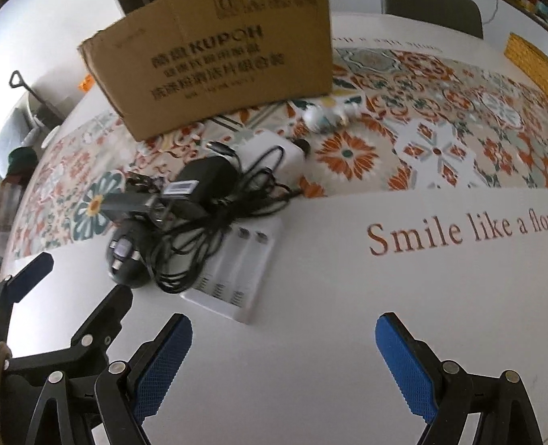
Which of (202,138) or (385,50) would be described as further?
(385,50)

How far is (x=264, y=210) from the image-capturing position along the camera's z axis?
0.526 feet

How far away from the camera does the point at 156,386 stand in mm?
67

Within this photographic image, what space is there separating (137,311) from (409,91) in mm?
363

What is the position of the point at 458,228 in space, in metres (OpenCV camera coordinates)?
(0.142, 0.001, 0.153)

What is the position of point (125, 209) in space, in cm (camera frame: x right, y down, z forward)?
(-12.4, -1.3, 18.0)

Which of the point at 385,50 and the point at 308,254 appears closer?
the point at 308,254

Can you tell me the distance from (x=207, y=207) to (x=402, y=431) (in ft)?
0.64

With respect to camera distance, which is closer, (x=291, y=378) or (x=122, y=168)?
(x=291, y=378)

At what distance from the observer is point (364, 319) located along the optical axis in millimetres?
138

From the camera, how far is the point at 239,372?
0.13m

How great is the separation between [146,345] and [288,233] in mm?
120

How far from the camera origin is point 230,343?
0.14 meters

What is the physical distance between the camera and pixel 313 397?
0.12m

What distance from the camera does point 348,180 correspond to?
187 millimetres

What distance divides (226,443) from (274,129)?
0.862 feet

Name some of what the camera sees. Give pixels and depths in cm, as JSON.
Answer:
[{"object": "white battery charger", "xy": [236, 268], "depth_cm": 16.2}, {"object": "white flat box", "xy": [269, 153], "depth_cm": 16.3}]

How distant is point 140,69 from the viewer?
0.18 metres
